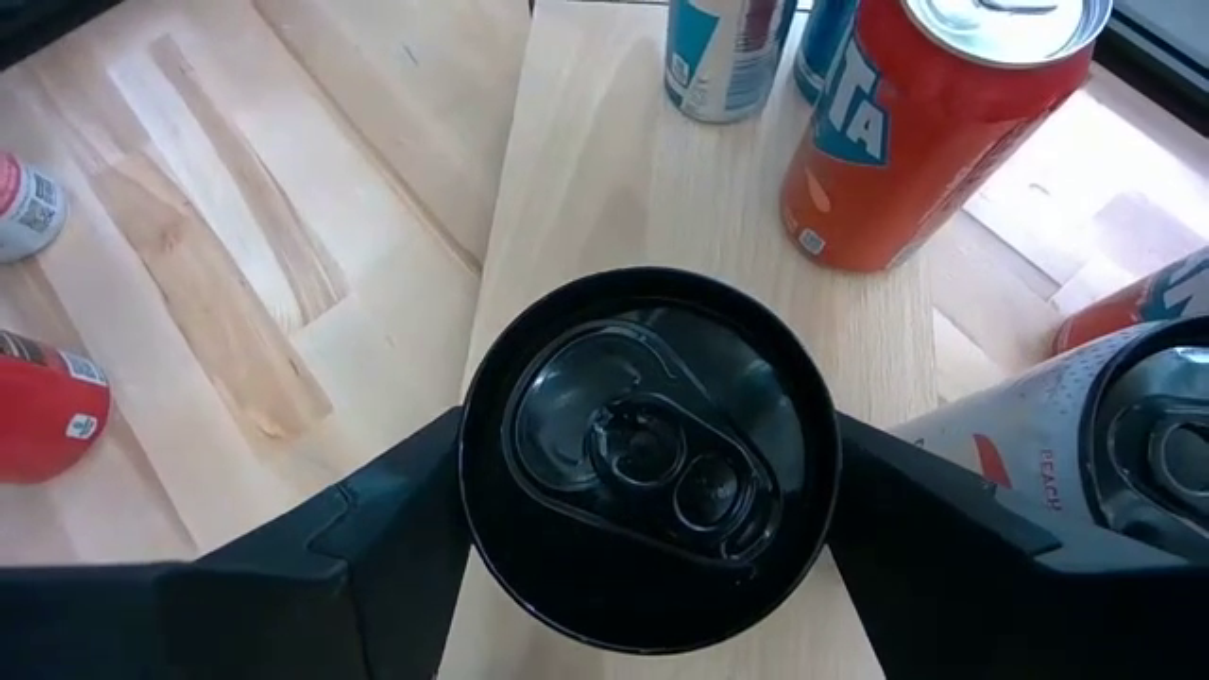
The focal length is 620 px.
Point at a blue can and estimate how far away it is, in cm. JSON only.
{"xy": [728, 34], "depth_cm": 24.2}
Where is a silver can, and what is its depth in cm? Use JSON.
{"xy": [31, 191], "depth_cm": 32.9}
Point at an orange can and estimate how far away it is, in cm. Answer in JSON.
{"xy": [951, 72], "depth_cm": 16.1}
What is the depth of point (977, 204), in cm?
32.4
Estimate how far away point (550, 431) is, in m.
0.092
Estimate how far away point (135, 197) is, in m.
0.354
